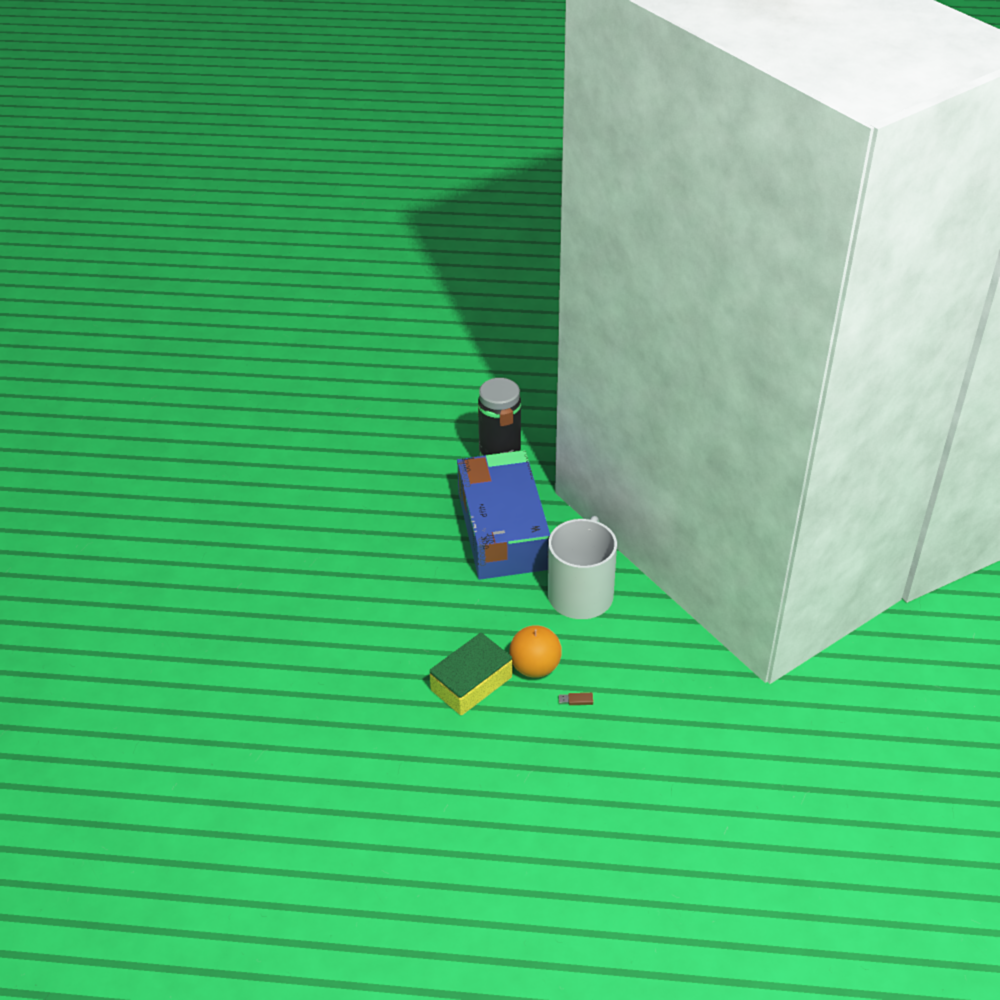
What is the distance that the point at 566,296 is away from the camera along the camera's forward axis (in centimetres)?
172.5

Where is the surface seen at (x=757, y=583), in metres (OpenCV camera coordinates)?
(0.306, 0.099, 1.641)

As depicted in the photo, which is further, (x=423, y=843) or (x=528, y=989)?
(x=423, y=843)

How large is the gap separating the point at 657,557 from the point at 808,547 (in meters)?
0.282

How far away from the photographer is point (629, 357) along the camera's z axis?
166.5 cm

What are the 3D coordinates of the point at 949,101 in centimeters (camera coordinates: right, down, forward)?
(40.3, -35.7, 123.5)

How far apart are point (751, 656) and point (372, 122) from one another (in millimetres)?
1521

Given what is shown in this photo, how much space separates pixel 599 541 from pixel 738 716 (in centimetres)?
29.3

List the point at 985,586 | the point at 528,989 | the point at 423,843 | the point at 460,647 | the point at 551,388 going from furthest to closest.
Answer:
the point at 551,388, the point at 985,586, the point at 460,647, the point at 423,843, the point at 528,989

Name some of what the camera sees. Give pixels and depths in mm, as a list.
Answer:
- jar (499, 417): 1904 mm
- plug (576, 699): 1696 mm

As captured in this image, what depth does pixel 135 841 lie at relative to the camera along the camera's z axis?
1566 millimetres

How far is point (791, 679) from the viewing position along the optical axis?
1.724 meters

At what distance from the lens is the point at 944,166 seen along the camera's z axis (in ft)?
4.232

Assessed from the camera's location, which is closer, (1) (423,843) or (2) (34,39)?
(1) (423,843)

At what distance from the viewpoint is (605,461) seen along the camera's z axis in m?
1.818

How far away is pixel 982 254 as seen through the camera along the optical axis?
1.427 metres

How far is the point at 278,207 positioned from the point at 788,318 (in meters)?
1.387

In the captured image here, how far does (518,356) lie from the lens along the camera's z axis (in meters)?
2.206
